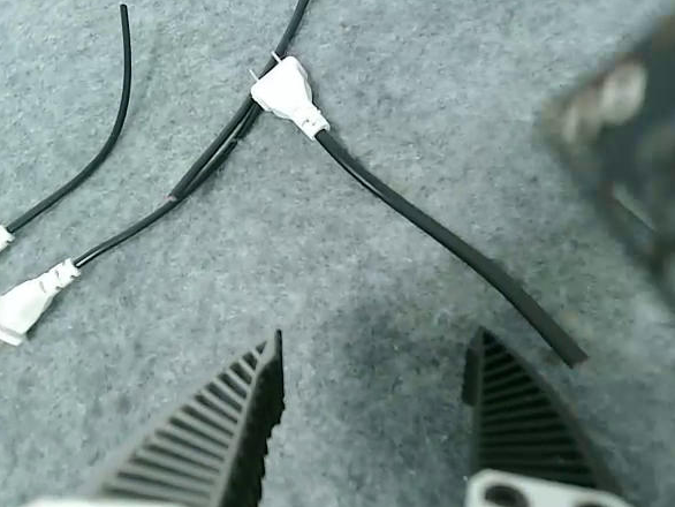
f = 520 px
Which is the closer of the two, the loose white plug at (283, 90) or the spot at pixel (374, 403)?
the spot at pixel (374, 403)
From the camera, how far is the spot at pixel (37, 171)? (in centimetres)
approx. 22.1 cm
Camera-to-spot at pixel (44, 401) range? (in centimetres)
approx. 17.8 cm
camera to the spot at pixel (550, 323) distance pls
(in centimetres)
approx. 13.2 cm
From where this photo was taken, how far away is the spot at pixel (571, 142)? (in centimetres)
approx. 16.4 cm
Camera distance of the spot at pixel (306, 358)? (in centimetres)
approx. 16.1 cm
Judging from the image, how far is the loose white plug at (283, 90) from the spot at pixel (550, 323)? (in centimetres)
approx. 11.8 cm
